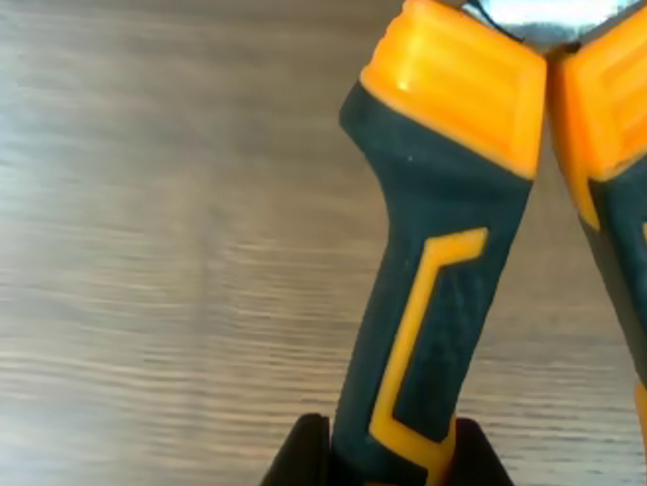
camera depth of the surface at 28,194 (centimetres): 22
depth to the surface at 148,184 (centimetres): 21
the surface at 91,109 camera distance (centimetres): 21
